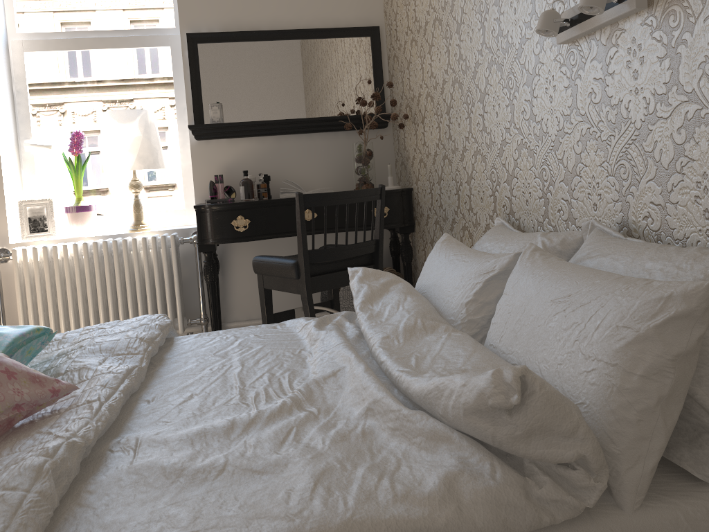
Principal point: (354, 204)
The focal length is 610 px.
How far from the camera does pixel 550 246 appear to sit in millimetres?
1496

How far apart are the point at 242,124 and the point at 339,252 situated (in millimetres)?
1144

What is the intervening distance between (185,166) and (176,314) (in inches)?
33.3

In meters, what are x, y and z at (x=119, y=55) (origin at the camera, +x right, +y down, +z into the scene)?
(-1.33, -0.85, 3.47)

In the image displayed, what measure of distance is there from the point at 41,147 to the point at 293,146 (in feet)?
4.52

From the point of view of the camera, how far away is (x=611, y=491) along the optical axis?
2.74 feet

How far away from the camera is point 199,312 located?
3.34m

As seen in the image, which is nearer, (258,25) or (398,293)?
(398,293)

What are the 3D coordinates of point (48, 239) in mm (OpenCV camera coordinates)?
(-1631, 186, 3252)

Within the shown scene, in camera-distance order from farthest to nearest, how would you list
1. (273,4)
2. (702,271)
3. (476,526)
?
(273,4) > (702,271) > (476,526)

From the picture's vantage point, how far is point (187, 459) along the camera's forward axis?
93cm

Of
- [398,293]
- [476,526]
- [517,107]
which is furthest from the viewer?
[517,107]

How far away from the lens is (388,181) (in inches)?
126

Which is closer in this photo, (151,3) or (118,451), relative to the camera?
(118,451)

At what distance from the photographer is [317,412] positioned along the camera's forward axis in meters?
1.08

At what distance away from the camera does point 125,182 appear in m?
3.49

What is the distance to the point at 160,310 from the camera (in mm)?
3145

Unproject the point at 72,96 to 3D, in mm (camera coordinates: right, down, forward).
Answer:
(-1585, -605, 3432)

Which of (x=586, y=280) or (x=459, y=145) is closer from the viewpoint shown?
(x=586, y=280)

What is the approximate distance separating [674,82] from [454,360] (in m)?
0.68

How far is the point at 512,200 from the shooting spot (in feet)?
6.43

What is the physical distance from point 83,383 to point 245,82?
7.69 feet

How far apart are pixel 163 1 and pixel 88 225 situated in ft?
4.42
